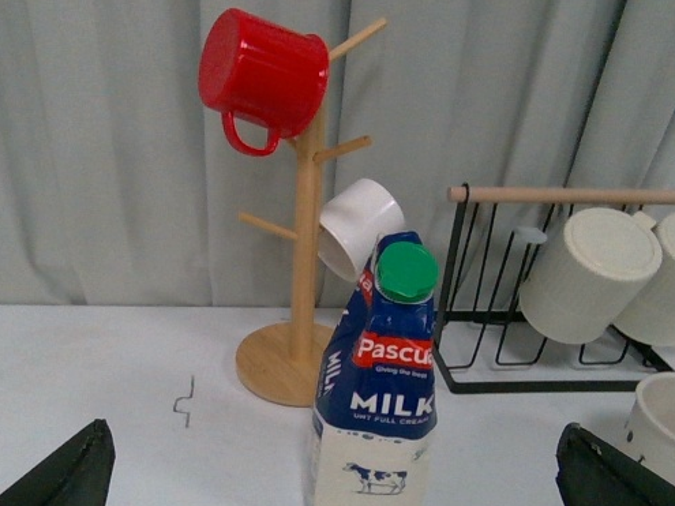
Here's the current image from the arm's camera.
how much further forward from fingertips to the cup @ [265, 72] Approximately 31cm.
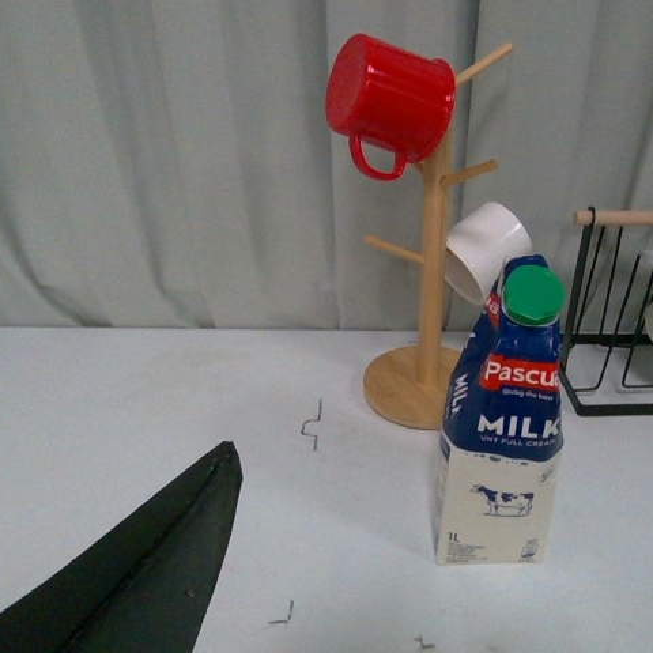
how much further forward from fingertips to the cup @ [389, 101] Approximately 31cm.
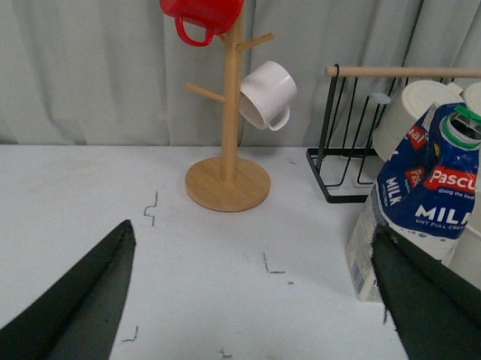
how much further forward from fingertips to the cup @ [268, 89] Approximately 37cm.
